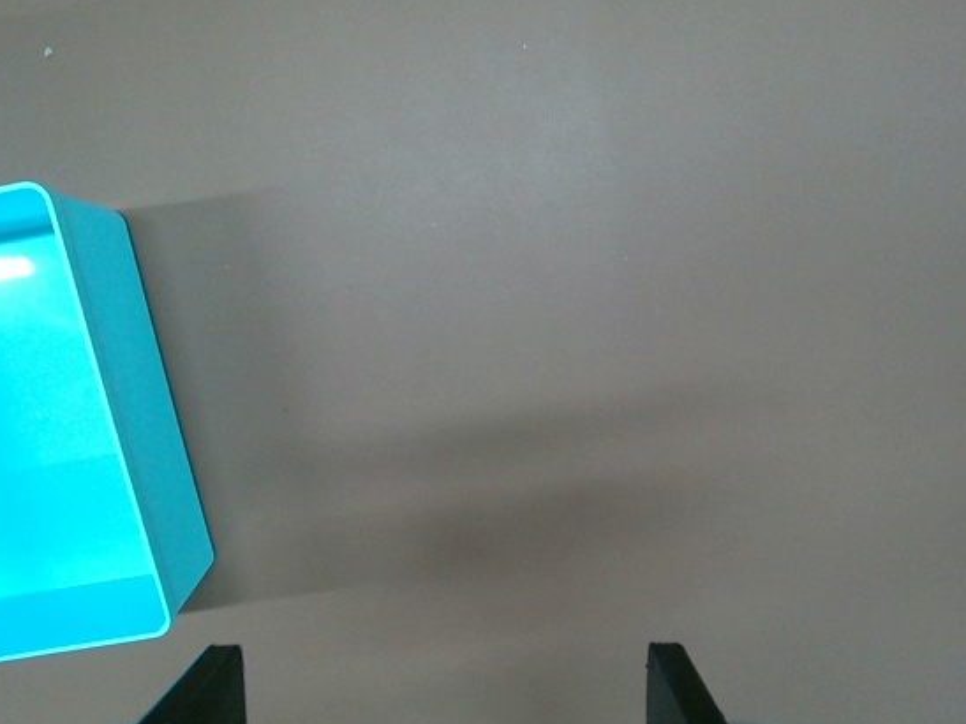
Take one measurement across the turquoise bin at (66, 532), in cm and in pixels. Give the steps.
Actual span ≈ 32.6 cm
Edges: (67, 198), (67, 649)
Span in the image = 649 - 198 = 451 px
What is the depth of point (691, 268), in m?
0.528
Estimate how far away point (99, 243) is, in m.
0.480
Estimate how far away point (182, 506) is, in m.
0.539
